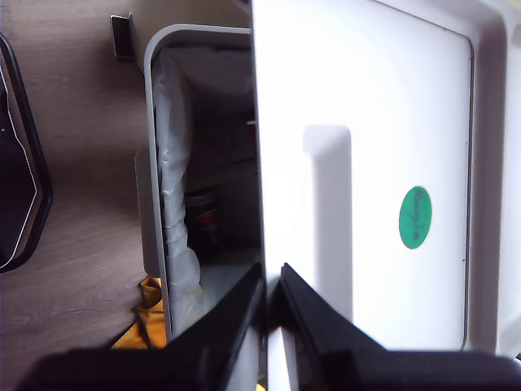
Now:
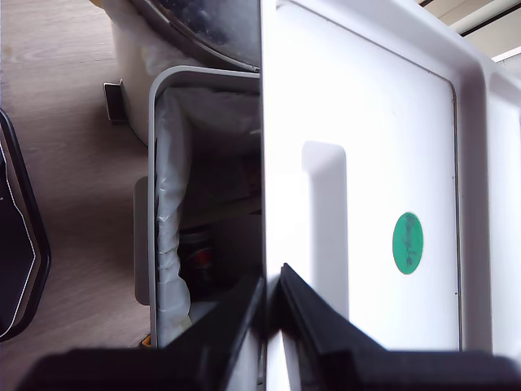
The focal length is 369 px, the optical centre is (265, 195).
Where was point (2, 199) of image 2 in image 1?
[4, 130]
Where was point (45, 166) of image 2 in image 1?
[48, 100]
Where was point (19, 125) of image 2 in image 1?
[21, 54]
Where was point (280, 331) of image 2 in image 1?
moved
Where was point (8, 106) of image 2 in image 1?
[9, 32]
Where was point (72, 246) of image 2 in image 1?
[74, 184]
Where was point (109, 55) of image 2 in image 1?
out of view
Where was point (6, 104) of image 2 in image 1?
[7, 30]
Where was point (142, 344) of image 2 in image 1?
[141, 285]
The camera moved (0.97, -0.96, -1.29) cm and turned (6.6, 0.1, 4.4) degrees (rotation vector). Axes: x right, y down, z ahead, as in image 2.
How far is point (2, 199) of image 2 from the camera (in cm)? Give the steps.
In image 1: (4, 130)
Lens distortion: small
Corrected for the turn = (4, 130) rotated by (-6.6, -0.1, -4.4) degrees = (3, 193)
Parallax in y = 193 - 199 = -6 px, too small to triangulate
Estimated depth ~ 71.8 cm
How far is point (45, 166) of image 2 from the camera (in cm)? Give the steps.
In image 1: (48, 100)
Lens distortion: small
Corrected for the turn = (48, 100) rotated by (-6.6, -0.1, -4.4) degrees = (47, 161)
Parallax in y = 161 - 166 = -5 px, too small to triangulate
Estimated depth ~ 82.1 cm
